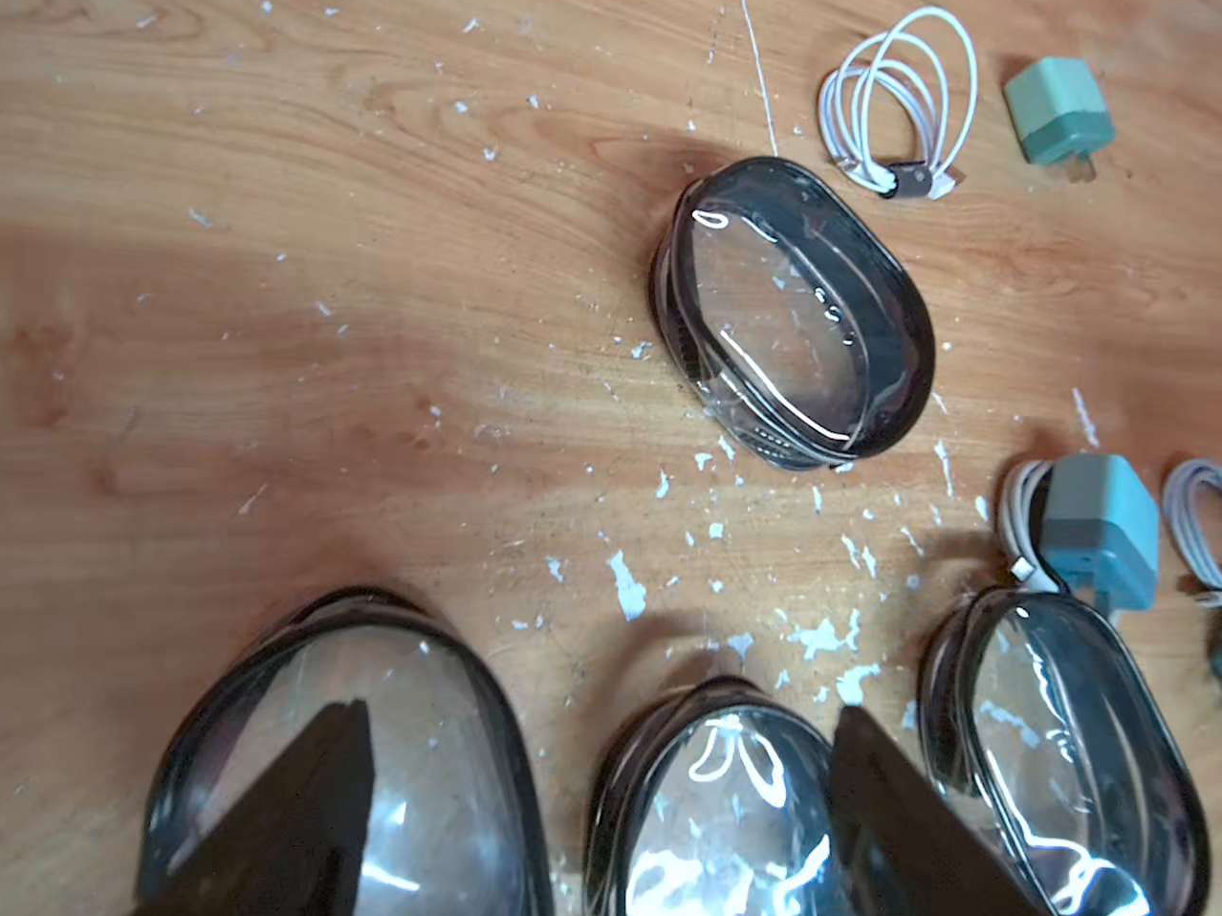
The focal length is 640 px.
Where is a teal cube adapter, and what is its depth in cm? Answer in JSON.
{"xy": [1063, 127], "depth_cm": 32.3}
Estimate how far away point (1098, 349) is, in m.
0.328
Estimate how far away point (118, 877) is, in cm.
14.0
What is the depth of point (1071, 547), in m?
0.250
